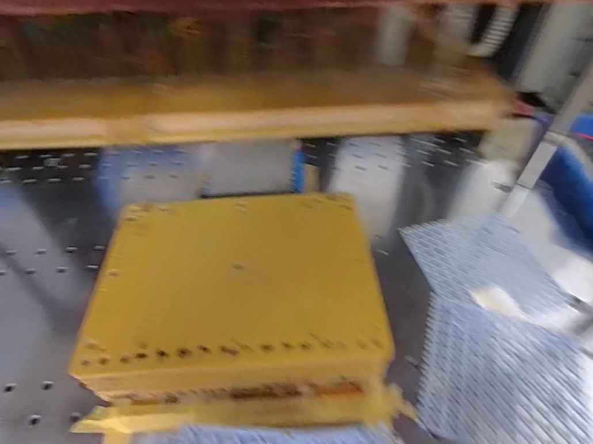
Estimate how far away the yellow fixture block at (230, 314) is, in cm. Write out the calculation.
Endpoints: (70, 360), (394, 344)
Actual size ≈ 26.3 cm
Apparent size = √((394 - 70)² + (360 - 344)²) = 324 px
Focal length ≈ 370 px
Distance = focal length × actual size / apparent size = 370 × 26.3 / 324 = 30.0 cm
